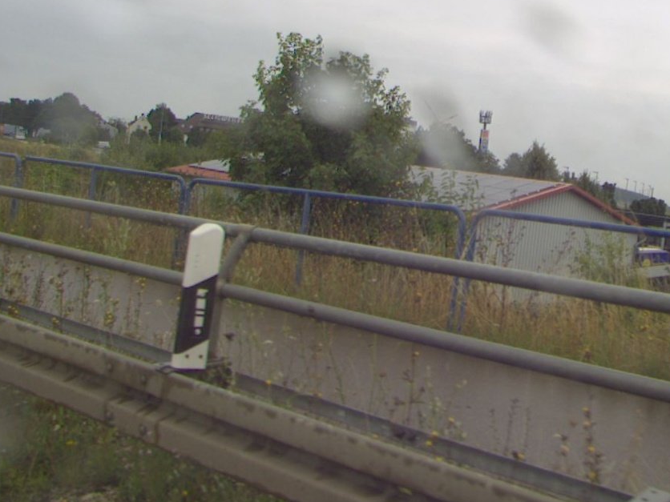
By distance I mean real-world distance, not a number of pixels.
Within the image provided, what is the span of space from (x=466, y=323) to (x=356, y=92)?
1102cm

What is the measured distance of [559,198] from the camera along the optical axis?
30506 millimetres

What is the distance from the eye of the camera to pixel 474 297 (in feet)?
24.0

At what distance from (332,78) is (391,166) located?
288cm

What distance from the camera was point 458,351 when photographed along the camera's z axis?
21.8 ft

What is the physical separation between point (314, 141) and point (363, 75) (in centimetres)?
175

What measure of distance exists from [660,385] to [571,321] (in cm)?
105

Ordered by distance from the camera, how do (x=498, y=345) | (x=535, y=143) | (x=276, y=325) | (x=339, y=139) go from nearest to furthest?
(x=498, y=345), (x=276, y=325), (x=339, y=139), (x=535, y=143)

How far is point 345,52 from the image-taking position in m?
17.3

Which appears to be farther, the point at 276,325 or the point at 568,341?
the point at 276,325

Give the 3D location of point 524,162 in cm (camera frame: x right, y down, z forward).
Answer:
(1787, -809, 7296)

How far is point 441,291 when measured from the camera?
296 inches

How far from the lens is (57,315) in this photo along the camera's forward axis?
5604mm

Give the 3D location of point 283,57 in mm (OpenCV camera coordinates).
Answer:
(-1121, -4197, 18082)

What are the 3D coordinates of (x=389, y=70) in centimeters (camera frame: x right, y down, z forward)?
(120, -382, 1726)

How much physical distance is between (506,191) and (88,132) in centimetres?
1466

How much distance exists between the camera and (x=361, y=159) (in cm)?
1610

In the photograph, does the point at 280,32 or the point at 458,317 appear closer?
the point at 458,317

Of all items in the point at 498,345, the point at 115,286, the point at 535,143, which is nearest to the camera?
the point at 115,286

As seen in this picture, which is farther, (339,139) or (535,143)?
(535,143)

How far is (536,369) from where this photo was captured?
20.1ft

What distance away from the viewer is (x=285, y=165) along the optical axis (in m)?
16.8

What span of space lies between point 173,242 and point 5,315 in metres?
5.07
